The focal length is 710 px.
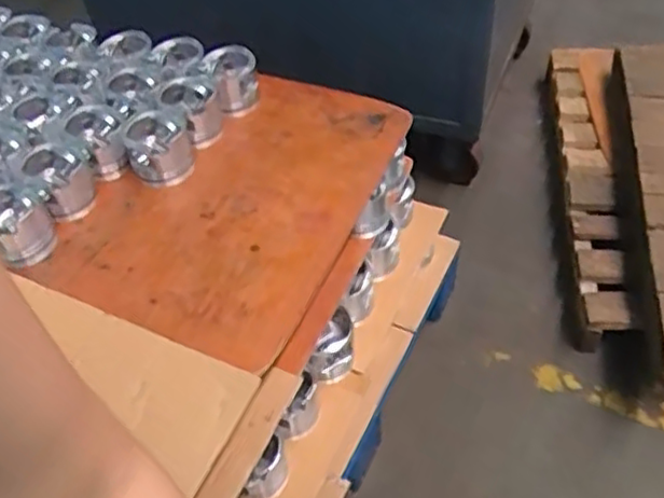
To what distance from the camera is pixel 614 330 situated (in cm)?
145.4

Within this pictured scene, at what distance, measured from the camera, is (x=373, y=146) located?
1.30 metres

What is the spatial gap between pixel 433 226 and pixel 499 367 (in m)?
0.34

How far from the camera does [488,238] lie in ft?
5.94

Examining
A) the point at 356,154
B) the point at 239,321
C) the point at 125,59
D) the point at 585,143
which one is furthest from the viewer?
the point at 585,143

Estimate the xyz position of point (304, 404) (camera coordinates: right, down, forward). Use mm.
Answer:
(-43, 245, 1113)

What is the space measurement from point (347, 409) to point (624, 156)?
944 mm

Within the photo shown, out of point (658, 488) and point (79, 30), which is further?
point (79, 30)

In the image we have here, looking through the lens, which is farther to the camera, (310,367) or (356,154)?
(356,154)

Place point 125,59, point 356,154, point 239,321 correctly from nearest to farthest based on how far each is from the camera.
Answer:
point 239,321 < point 356,154 < point 125,59

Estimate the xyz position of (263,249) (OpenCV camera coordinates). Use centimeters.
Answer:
(-11.3, 0.1, 117.1)

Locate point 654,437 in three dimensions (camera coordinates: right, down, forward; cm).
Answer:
(64.0, 37.3, 140.4)

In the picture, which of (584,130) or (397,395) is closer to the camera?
(397,395)

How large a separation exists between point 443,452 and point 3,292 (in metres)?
1.30

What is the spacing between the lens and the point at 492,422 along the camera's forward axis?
58.18 inches

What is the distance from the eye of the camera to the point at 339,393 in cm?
122.0

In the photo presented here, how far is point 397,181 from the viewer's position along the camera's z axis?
136.2 cm

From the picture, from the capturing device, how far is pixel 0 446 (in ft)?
0.95

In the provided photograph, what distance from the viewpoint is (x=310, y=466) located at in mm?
1184

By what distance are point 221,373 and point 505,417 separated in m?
0.73

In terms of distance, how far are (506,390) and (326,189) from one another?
0.61 m

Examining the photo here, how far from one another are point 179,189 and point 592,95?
1149 mm

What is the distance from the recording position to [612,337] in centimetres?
145.8
